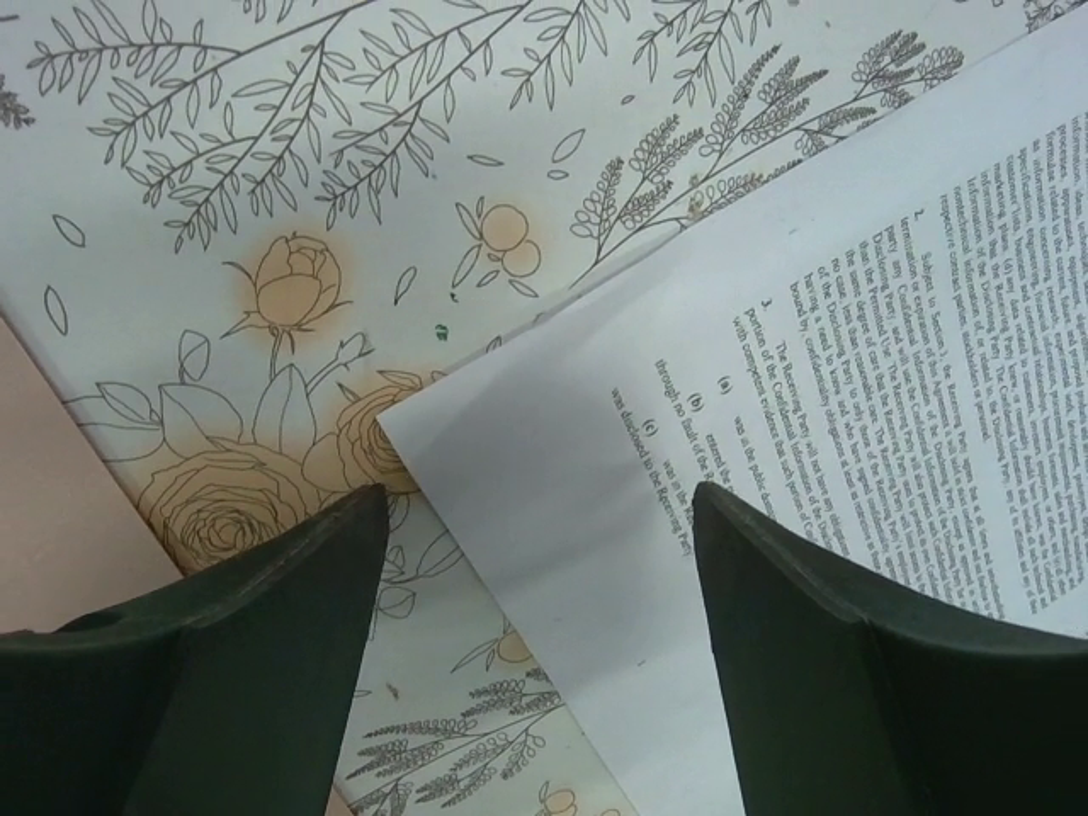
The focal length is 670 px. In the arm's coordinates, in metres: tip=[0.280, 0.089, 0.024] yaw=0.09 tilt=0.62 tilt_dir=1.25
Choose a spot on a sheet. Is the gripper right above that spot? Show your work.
Sheet: at (855, 352)
Spot straight below the gripper: (523, 478)
Gap right in the picture ≈ 0.093 m
Gap up in the picture ≈ 0.025 m
Picture right, in the arm's axes = (cos(yaw), sin(yaw)) = (cos(0.09), sin(0.09)) = (0.996, 0.090)
Picture up, in the arm's axes = (-sin(yaw), cos(yaw)) = (-0.090, 0.996)
Move = gap right × picture right + gap up × picture up = 0.093 × (0.996, 0.090) + 0.025 × (-0.090, 0.996) = (0.090, 0.033) m
New position = tip + move = (0.280, 0.089) + (0.090, 0.033) = (0.370, 0.122) m
Distance to move = √(0.090² + 0.033²) = 0.096 m
Lined up (within 0.02 m)? 0.096 ≥ 0.02, so no
